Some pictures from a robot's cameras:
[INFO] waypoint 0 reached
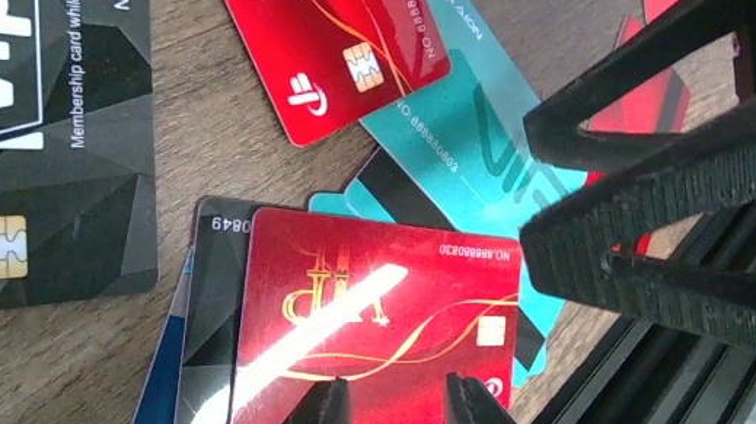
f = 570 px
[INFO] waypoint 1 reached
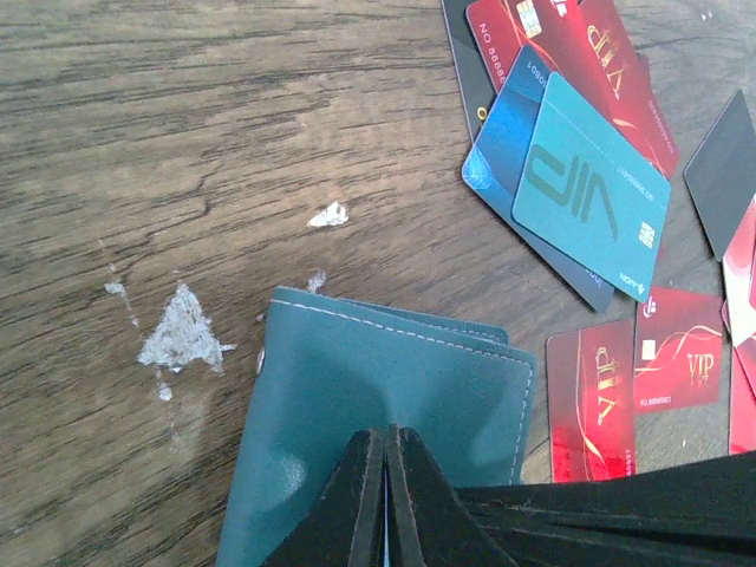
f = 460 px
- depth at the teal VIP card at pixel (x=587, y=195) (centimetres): 16.4
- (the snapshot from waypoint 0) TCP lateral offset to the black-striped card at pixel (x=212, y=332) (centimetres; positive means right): -3.9
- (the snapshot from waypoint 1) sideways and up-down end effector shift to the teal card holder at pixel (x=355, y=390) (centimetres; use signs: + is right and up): -0.6, +1.2
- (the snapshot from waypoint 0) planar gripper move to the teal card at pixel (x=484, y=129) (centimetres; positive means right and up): +2.5, +2.1
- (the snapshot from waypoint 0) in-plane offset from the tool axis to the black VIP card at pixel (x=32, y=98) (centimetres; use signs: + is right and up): -6.6, +4.6
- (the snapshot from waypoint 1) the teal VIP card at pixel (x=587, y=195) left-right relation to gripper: right
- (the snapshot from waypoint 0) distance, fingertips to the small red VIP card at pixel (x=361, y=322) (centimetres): 4.6
